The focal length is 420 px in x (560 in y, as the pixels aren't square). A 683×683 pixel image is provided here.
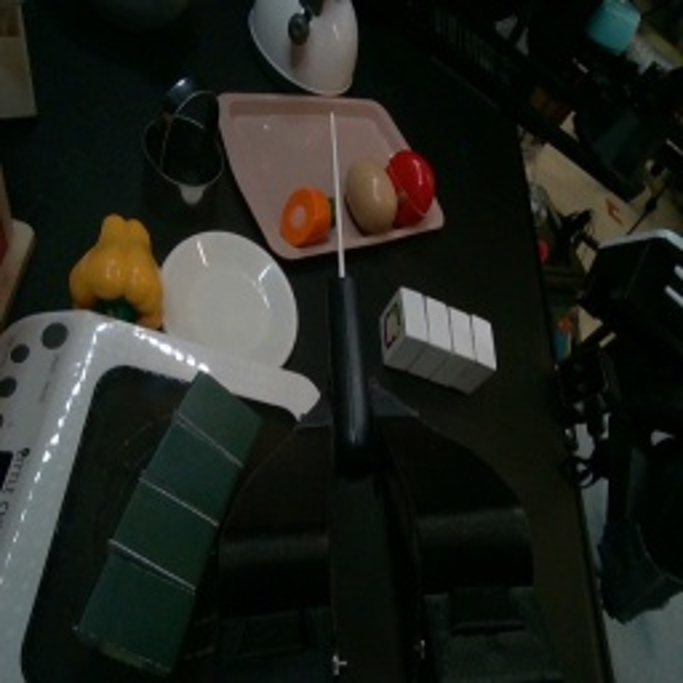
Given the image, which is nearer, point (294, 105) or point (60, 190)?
point (60, 190)

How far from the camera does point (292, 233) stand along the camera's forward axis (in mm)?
351

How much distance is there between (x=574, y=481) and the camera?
1.305 feet

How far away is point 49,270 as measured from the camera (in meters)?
0.266

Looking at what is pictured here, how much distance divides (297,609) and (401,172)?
389 mm

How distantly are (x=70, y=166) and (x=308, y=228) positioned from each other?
178mm

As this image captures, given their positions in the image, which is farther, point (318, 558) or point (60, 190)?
point (60, 190)

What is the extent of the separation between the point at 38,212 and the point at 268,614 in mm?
301

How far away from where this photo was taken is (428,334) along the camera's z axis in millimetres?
345

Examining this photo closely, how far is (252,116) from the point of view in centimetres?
40.4

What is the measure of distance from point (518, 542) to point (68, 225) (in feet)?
1.040

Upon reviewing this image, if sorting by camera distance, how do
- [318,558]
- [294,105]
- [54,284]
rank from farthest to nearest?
[294,105] → [54,284] → [318,558]

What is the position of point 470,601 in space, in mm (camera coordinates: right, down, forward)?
(22, 34, 73)

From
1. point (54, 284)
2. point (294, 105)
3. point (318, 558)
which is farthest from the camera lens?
point (294, 105)

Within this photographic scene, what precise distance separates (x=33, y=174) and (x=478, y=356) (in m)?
0.354

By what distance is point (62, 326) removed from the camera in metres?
0.226

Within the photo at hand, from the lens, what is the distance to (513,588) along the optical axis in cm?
7.3

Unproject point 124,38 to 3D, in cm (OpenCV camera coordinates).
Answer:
(-20.0, -21.0, 37.8)

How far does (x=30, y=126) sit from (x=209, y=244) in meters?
0.144

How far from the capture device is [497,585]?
0.240 ft

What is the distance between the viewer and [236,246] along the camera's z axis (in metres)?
0.325

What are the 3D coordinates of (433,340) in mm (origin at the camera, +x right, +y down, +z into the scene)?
(75, -3, 345)
